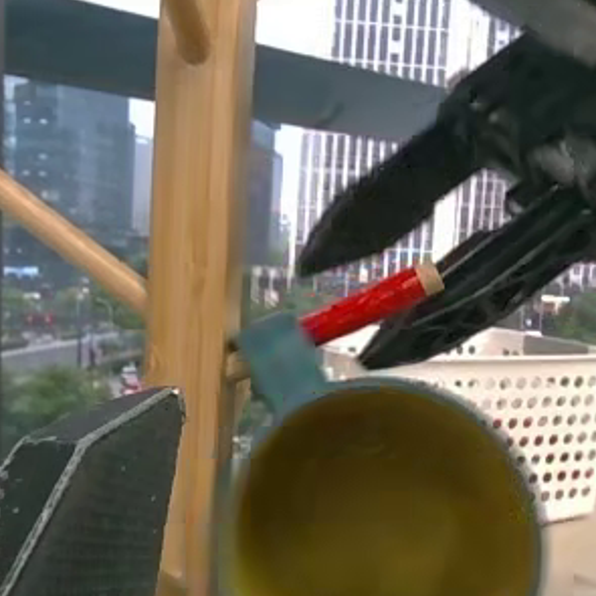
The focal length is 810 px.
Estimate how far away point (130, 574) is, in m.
0.082
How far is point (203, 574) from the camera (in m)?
0.220
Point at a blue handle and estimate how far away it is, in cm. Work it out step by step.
Pixel: (279, 352)
Endpoints: (256, 323), (304, 401)
Span in the image = sqrt((304 - 256)^2 + (401 - 323)^2) = 92 px
Real span: about 2.5 cm
Depth = focal length * real span / span in the image = 810 * 2.5 / 92 = 22.0 cm
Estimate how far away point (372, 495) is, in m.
0.228
